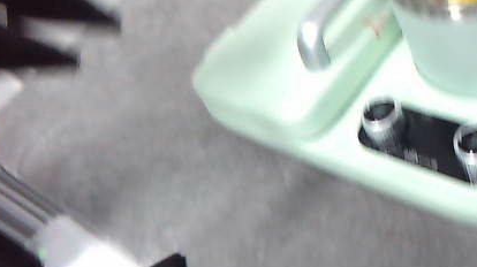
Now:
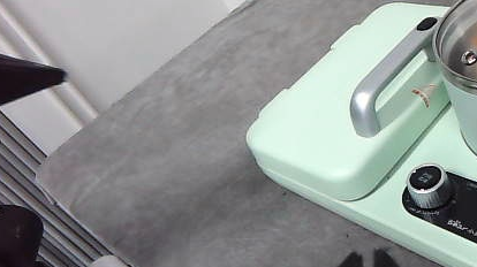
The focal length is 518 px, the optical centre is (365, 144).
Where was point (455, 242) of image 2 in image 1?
[411, 176]
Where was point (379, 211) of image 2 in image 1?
[335, 150]
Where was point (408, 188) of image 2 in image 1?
[362, 123]
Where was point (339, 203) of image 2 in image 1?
[294, 145]
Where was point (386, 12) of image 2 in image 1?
out of view
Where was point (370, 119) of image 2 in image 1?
[319, 52]
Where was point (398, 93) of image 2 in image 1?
[346, 23]
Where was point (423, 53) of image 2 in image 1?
out of view
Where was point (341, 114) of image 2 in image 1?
[289, 50]
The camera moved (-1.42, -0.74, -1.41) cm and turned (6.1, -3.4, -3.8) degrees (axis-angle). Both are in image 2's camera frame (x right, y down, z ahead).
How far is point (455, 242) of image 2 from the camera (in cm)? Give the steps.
Match in image 1: (411, 176)
Lens distortion: small
Without the rotation = (411, 176) rotated by (-6.1, 3.4, 3.8) degrees = (439, 236)
Parallax in x = 439 - 455 = -16 px
Pixels from centre = 439 - 365 = 74 px
Depth = (focal length × move right - pixels from centre × move ahead) / parallax = (518 × (-1.42) - 74 × (-1.41)) / (-16) = (-735.56 - (-104.34)) / (-16) = -631.22 / (-16) = 39.5 cm
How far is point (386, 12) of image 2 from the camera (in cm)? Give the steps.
Match in image 1: out of view, so can't triangulate
Depth ≈ 59.6 cm
